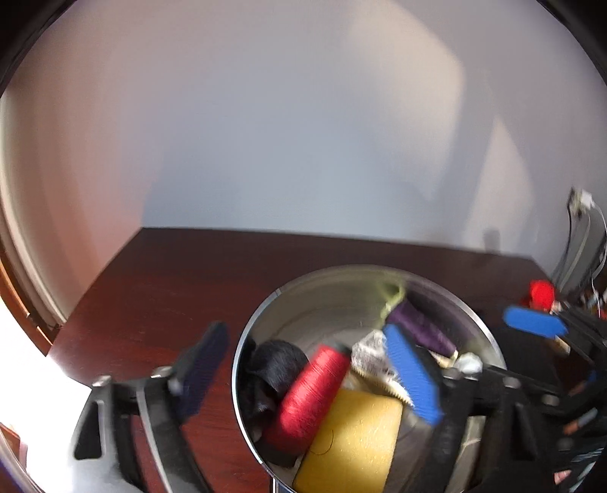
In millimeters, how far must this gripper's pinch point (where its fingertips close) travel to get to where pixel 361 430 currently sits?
102

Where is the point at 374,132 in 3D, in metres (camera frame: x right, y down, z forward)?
(0.118, -0.218, 0.341)

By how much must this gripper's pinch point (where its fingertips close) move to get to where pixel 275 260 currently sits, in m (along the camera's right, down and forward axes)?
(-0.050, -0.034, 0.259)

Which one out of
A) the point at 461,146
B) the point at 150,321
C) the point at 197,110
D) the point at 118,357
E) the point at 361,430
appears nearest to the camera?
the point at 361,430

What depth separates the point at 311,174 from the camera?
38.7cm

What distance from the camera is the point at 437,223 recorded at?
0.451m

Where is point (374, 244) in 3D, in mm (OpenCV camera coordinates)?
(144, -34, 469)

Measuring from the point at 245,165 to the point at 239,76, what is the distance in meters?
0.159

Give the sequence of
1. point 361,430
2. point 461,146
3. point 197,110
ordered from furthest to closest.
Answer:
1. point 461,146
2. point 197,110
3. point 361,430

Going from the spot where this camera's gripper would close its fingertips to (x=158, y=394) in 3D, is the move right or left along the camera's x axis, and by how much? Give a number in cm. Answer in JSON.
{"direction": "left", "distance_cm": 5.0}

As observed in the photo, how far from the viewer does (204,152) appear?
0.344m

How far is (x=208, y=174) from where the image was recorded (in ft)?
1.219

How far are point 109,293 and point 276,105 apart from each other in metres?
0.406

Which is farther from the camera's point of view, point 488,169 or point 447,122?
point 488,169

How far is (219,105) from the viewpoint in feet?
0.969

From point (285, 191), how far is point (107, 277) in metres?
0.369

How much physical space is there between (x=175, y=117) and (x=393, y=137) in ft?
1.244

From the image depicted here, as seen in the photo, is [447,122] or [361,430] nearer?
[361,430]

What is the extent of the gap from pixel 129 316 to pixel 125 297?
0.145 ft

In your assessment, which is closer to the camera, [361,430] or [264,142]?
[361,430]

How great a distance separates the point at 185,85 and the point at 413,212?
48.9cm

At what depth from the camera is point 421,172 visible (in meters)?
0.384

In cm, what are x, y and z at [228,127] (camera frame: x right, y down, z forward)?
(-12.4, -21.8, 32.2)

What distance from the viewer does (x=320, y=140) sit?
1.146 ft

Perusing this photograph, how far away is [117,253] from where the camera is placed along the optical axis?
0.362 meters

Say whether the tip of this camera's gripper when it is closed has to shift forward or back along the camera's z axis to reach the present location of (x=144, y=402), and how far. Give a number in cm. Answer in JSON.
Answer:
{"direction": "back", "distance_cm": 7.8}

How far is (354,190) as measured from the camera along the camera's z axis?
0.407 meters
